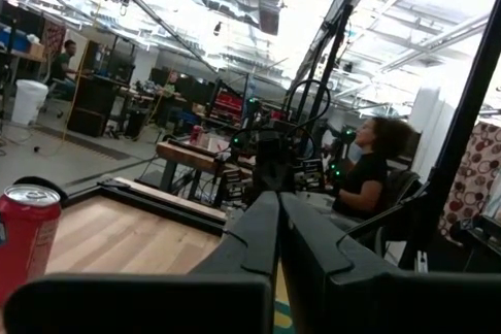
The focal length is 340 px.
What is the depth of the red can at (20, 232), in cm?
36.5
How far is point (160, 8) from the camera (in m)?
5.39
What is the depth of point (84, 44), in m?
5.24
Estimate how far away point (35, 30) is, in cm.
467.7
